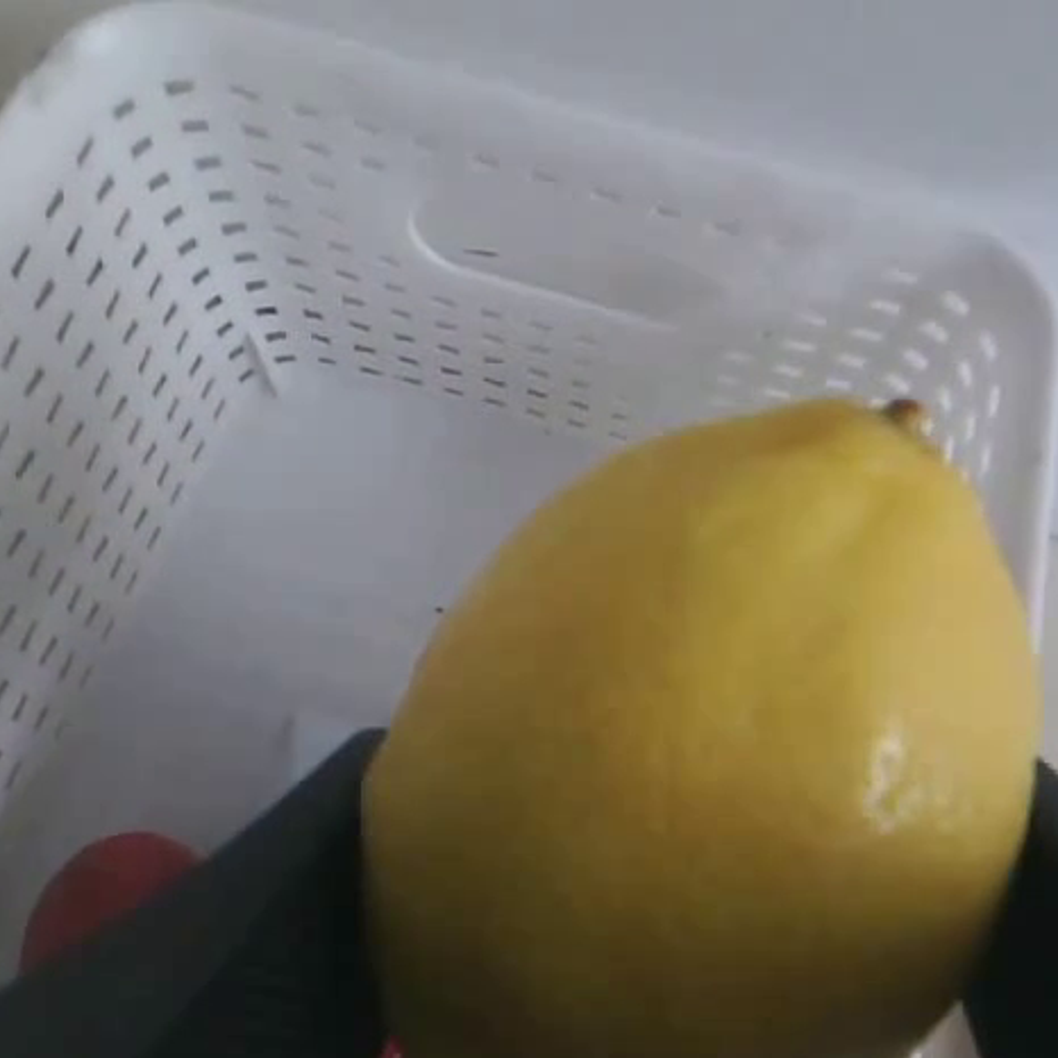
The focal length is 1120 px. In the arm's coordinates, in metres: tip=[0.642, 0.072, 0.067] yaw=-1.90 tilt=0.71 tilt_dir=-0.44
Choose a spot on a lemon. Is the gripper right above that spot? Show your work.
Lemon: pixel (704, 752)
Spot straight below the gripper: (691, 816)
Gap right in the picture ≈ -0.005 m
Gap up in the picture ≈ 0.002 m
Picture right, in the arm's axes = (cos(yaw), sin(yaw)) = (cos(-1.90), sin(-1.90)) = (-0.323, -0.946)
Picture up, in the arm's axes = (-sin(yaw), cos(yaw)) = (0.946, -0.323)
Move = gap right × picture right + gap up × picture up = -0.005 × (-0.323, -0.946) + 0.002 × (0.946, -0.323) = (0.004, 0.004) m
Target = tip + move = (0.642, 0.072) + (0.004, 0.004) = (0.646, 0.076) m
Distance to move = √(0.004² + 0.004²) = 0.006 m
Lined up (within 0.02 m)? 0.006 < 0.02, so yes
